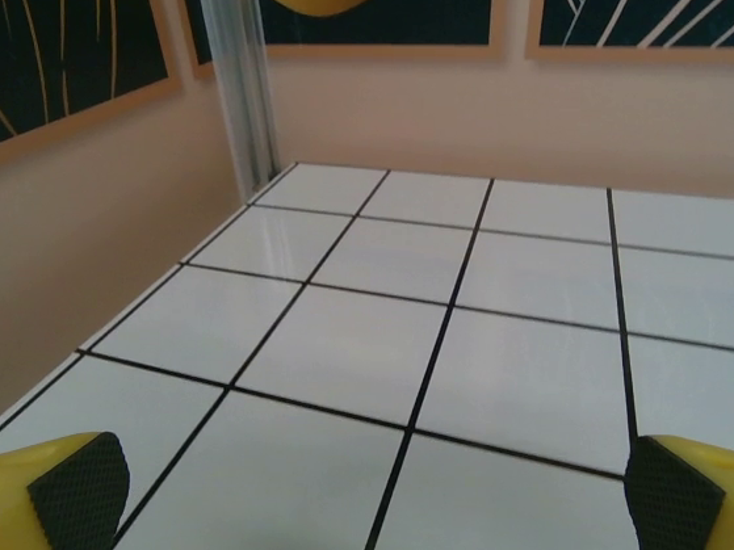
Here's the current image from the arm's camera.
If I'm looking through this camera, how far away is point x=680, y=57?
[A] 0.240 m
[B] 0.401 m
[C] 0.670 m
B
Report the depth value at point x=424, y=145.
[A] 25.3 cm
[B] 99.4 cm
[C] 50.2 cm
C
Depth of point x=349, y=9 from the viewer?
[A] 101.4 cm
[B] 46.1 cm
B
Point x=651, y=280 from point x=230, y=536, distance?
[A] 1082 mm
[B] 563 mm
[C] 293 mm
C
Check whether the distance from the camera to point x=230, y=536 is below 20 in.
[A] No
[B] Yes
B
